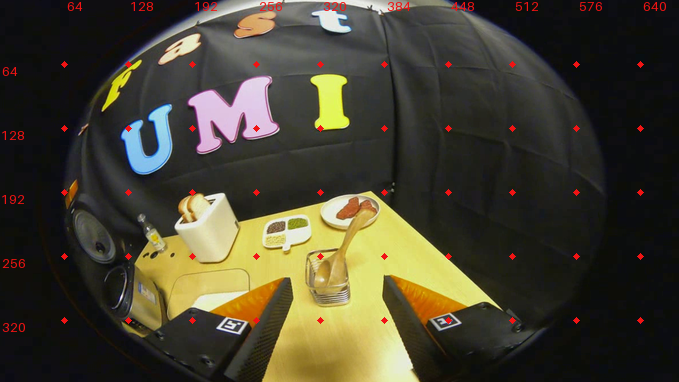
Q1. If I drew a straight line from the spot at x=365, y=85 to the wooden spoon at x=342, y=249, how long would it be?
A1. 85.3 cm

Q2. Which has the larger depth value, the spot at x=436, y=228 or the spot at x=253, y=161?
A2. the spot at x=436, y=228

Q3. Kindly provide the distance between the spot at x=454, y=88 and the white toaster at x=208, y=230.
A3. 110.3 cm

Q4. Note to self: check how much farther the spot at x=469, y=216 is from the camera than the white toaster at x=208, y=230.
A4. 29.8 cm

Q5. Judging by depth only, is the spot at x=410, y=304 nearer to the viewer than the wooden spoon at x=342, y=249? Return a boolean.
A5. true

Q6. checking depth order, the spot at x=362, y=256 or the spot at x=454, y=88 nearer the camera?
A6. the spot at x=362, y=256

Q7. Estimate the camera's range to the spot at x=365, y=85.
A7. 76.3 cm

